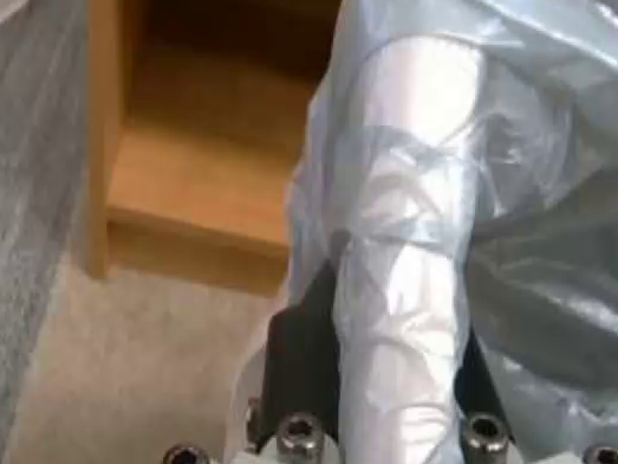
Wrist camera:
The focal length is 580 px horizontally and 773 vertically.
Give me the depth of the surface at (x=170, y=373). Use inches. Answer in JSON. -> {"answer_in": 18.5}
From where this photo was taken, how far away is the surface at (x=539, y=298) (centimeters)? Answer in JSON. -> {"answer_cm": 17.6}
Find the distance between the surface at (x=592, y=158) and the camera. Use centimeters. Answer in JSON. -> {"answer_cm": 14.8}
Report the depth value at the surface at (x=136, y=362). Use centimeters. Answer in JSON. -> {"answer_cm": 46.7}
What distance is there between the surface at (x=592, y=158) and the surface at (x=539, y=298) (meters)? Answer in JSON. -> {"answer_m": 0.040}
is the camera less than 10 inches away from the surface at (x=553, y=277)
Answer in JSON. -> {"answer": true}
